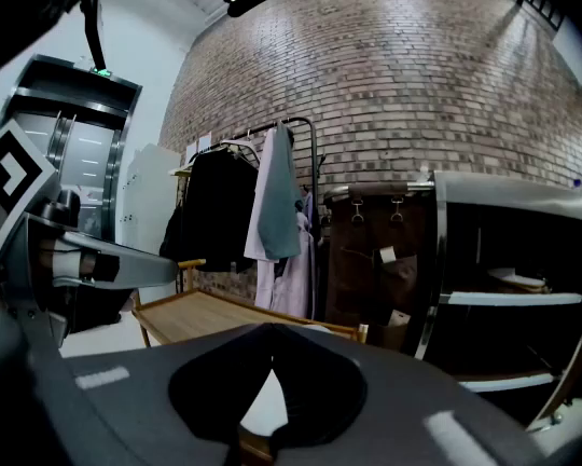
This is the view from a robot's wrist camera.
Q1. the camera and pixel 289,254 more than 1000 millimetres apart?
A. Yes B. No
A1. B

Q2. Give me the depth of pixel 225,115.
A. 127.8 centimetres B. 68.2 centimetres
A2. A

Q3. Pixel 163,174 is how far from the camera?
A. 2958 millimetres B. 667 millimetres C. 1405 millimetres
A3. C

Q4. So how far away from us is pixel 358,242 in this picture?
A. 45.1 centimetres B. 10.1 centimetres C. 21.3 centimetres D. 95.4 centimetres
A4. A

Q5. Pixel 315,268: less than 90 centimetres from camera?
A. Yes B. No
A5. A

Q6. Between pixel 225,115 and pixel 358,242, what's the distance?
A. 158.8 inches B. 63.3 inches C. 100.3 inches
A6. B

